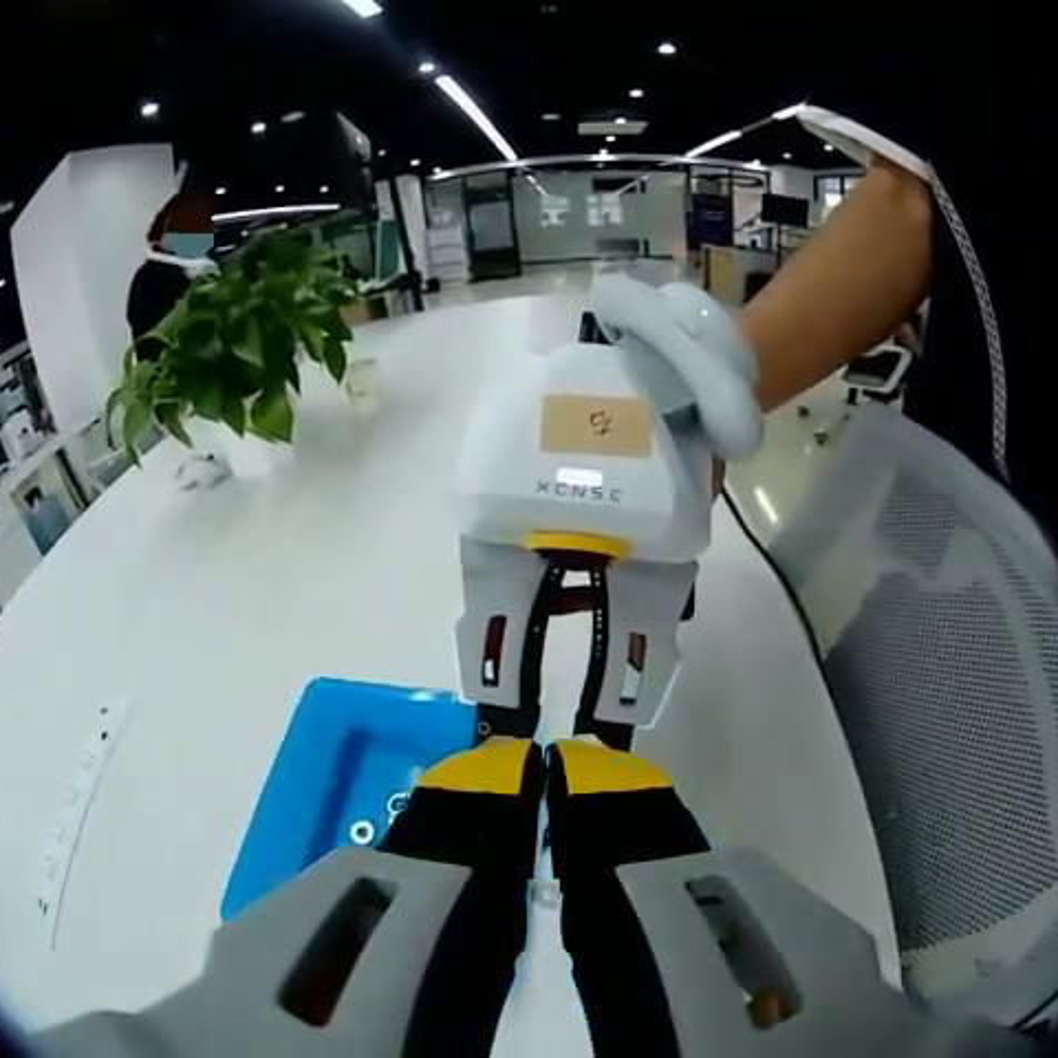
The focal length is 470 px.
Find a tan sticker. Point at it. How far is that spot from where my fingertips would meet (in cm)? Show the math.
Where the fingertips would meet: at (553, 750), depth ~ 11.6 cm
Tan sticker: at (578, 424), depth ~ 10.7 cm
Ahead = object depth - fingertip depth = 10.7 - 11.6 = -0.9 cm
Right of the fingertips ~ 0.5 cm
Down from the fingertips ~ -8.4 cm
Total distance = sqrt(ahead**2 + right**2 + down**2) = sqrt((-0.9)**2 + 0.5**2 + (-8.4)**2) = 8.5 cm
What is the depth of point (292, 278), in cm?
47.5
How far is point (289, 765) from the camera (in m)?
0.206
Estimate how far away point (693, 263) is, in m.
5.010
